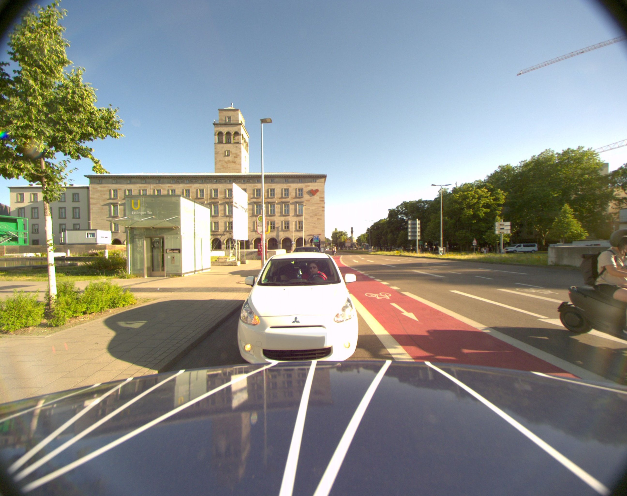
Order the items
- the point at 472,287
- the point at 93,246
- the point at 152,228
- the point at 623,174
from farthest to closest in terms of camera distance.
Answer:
the point at 623,174, the point at 93,246, the point at 152,228, the point at 472,287

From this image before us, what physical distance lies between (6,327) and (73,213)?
80.7 metres

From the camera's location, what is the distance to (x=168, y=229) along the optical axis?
36.7 feet

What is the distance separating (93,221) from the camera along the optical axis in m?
55.0

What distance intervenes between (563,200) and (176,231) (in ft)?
261

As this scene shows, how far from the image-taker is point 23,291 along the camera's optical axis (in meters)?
8.05

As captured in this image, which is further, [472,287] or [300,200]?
[300,200]

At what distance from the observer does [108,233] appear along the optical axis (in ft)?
153

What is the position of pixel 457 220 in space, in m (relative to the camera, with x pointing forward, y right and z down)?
(55.74, 36.06, -7.66)

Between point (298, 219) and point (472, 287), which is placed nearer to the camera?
point (472, 287)

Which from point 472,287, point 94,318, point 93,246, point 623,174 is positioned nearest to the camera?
point 94,318

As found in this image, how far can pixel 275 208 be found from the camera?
55874mm

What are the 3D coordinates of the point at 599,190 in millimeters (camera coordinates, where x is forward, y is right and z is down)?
(50101, 64837, -13565)

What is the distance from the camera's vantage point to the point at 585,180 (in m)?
50.9

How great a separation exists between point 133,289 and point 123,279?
10.6 ft

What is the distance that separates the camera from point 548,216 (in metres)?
49.3

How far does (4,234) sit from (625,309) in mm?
79636

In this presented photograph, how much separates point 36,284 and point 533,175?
87720 mm

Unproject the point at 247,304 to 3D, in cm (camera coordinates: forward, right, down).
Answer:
(313, -95, 76)

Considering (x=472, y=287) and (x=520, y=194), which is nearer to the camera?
(x=472, y=287)

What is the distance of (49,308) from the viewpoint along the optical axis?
4986 mm

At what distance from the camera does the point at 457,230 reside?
58.0 metres

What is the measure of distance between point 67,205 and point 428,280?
86500 millimetres
